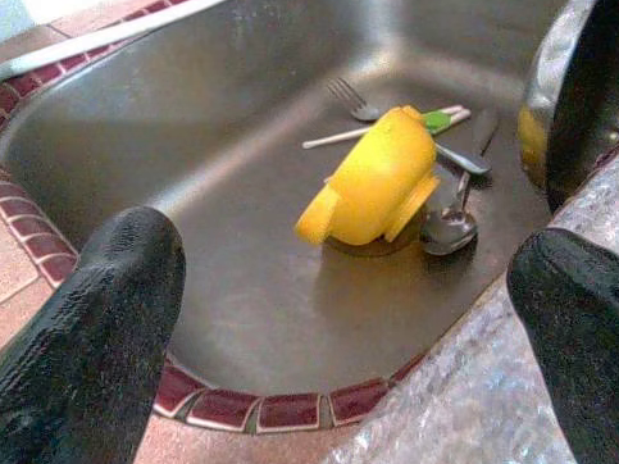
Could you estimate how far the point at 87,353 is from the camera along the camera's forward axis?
0.07 meters

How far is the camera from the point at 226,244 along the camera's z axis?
0.40 m

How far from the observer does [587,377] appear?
78mm

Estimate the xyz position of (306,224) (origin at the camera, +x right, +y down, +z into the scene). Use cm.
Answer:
(-0.2, -0.4, 33.5)

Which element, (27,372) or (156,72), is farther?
(156,72)

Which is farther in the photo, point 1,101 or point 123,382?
point 1,101

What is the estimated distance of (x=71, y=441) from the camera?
6.2cm

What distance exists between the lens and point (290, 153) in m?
0.46

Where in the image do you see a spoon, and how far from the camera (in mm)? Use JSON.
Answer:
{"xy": [450, 223], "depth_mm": 369}

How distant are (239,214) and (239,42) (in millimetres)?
140

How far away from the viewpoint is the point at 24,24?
385 millimetres

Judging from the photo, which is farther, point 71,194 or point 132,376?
point 71,194

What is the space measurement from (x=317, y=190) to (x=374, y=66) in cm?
16.2

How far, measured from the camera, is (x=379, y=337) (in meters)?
0.33

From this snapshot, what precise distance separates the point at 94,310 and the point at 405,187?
284 mm

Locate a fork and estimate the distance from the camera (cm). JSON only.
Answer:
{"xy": [347, 92], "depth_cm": 50.2}

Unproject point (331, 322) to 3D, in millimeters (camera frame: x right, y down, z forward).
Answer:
(15, 60, 346)

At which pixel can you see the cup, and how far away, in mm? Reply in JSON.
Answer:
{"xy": [373, 177], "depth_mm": 330}

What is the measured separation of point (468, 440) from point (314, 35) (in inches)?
16.53

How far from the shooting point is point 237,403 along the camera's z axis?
0.500 feet
